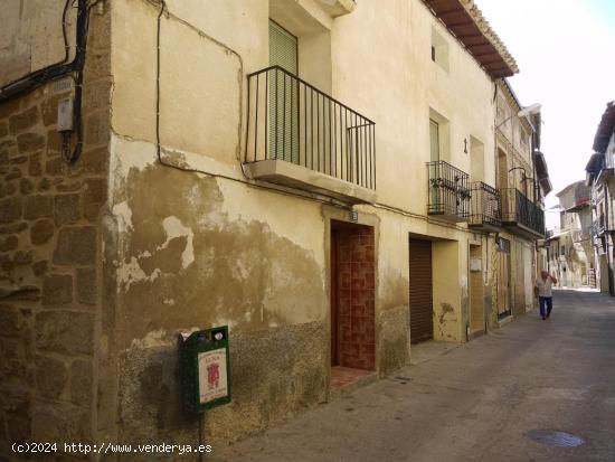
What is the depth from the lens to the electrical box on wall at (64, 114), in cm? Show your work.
Edge pixels: (65, 97), (64, 131)
Actual size across the line of sight ≈ 25.1 cm
Apparent size = √((65 - 64)² + (131 - 97)²) = 34 px
Focal length ≈ 510 px
Distance from the camera = focal length × actual size / apparent size = 510 × 25.1 / 34 = 376.5 cm
